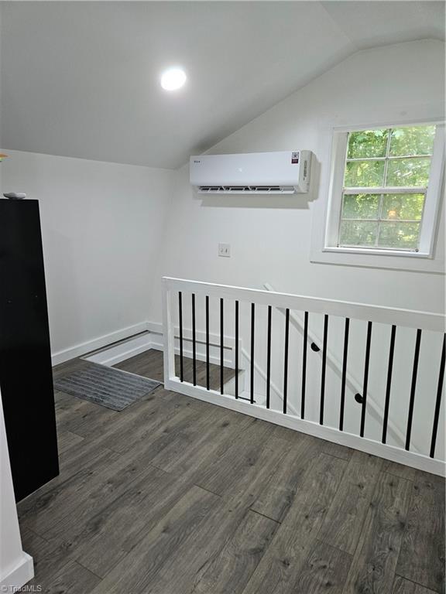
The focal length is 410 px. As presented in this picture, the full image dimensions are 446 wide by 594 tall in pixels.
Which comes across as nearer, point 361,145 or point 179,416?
point 179,416

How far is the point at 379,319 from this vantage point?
212cm

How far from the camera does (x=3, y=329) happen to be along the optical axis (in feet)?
5.62

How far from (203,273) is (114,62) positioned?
2.00 m

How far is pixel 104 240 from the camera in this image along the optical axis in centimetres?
337

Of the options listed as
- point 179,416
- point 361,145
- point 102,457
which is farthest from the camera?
point 361,145

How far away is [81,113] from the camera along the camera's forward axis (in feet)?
7.78

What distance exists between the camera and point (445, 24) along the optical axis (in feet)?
7.50

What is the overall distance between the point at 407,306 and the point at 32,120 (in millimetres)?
2729

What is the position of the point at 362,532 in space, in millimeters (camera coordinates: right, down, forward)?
(597, 1007, 1741)

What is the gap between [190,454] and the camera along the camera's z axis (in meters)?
2.26

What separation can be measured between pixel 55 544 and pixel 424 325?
1925 mm

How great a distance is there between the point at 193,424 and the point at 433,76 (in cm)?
272

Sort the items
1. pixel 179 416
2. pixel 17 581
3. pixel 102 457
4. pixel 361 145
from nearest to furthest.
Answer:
1. pixel 17 581
2. pixel 102 457
3. pixel 179 416
4. pixel 361 145

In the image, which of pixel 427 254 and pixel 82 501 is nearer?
pixel 82 501

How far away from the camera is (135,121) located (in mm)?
2689

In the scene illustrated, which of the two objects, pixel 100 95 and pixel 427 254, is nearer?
pixel 100 95

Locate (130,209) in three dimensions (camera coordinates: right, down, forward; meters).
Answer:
(-0.78, -0.75, 3.46)

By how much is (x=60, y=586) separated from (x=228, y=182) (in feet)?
9.08

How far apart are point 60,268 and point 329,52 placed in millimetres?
2421

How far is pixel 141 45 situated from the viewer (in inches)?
80.4

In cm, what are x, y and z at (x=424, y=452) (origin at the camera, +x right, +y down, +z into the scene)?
(158, 122, 320)

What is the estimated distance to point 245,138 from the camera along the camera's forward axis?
3357mm
